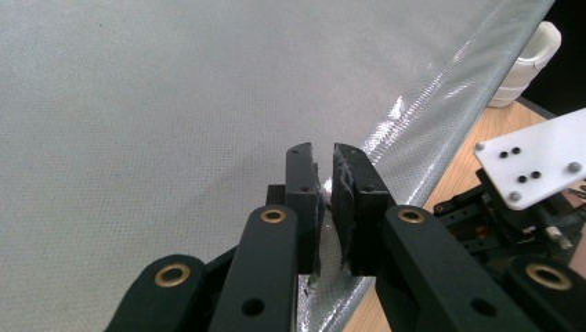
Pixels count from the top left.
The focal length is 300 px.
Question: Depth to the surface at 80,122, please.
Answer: around 128mm

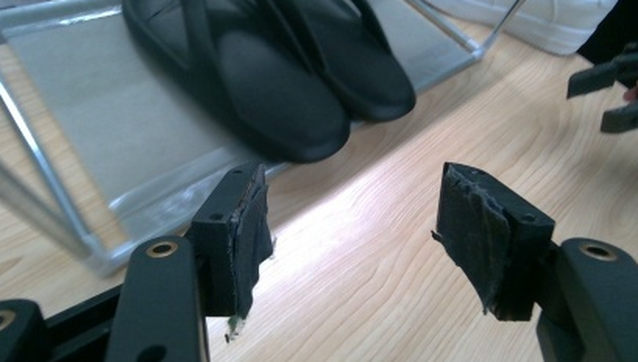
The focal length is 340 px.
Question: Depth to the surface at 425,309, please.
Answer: around 246mm

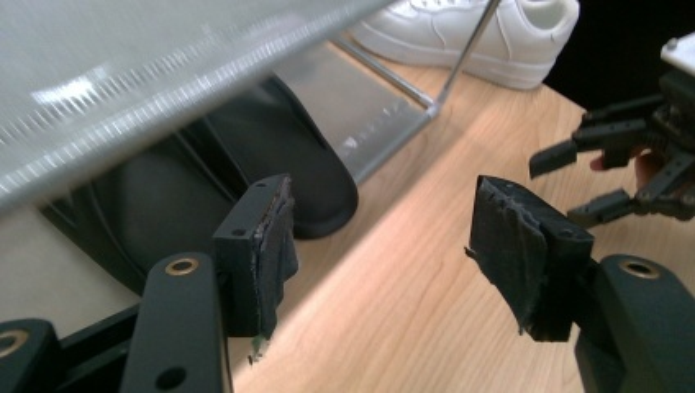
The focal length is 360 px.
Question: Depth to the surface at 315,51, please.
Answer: around 433mm

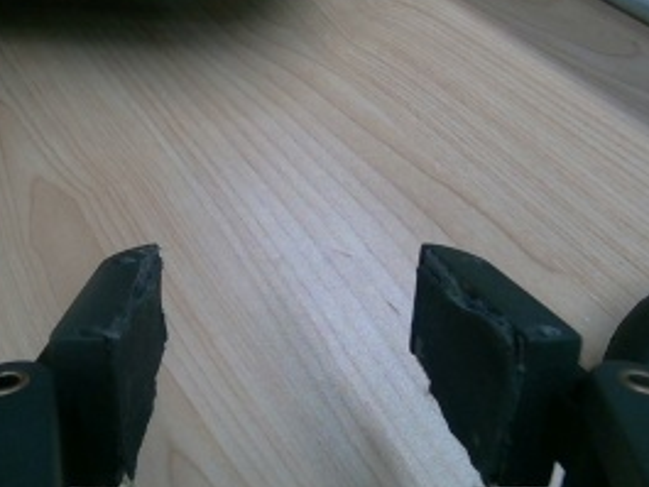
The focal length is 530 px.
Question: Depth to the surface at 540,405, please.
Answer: around 77mm

